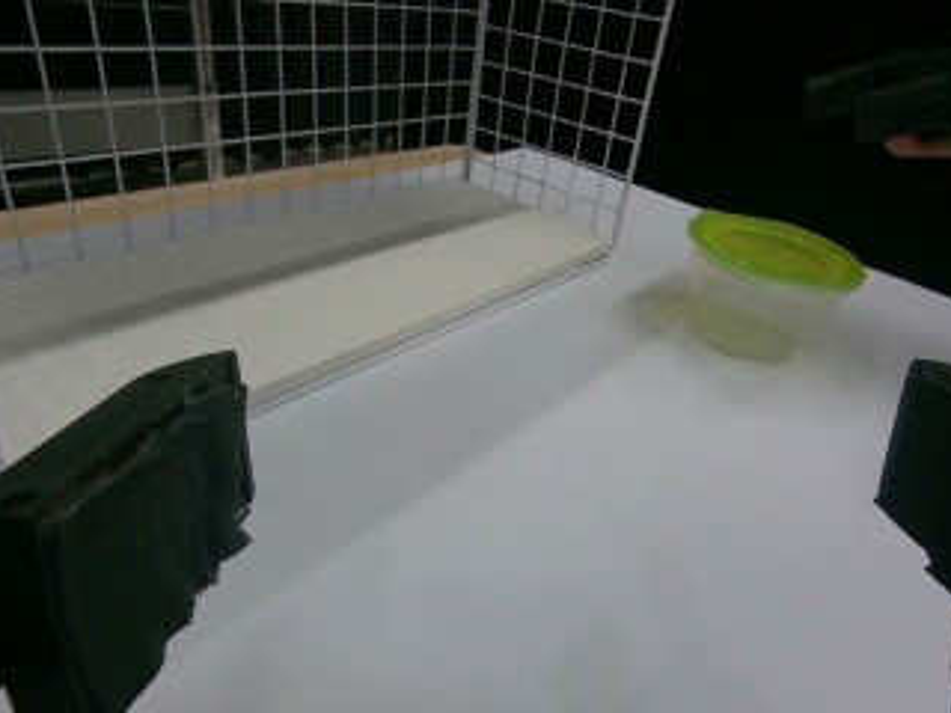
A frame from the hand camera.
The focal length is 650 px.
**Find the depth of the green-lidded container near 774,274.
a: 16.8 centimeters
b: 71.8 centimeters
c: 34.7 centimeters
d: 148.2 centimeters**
c: 34.7 centimeters

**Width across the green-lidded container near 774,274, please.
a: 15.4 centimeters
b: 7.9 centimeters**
b: 7.9 centimeters

